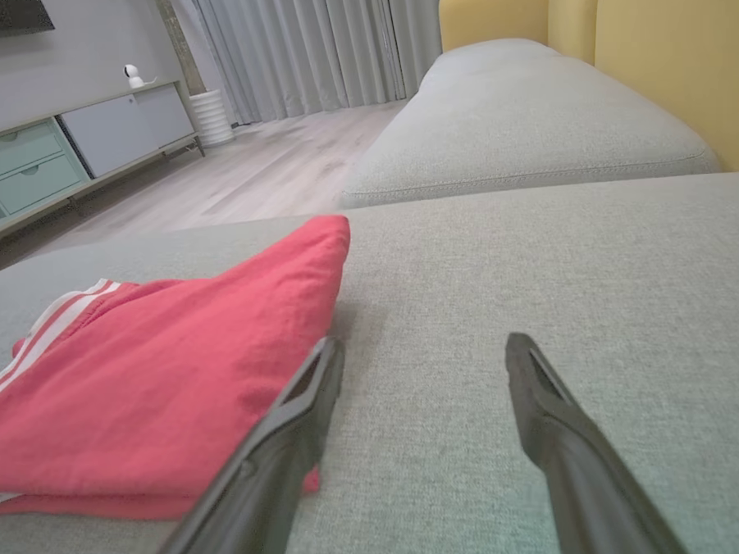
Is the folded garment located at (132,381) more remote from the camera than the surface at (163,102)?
Nope.
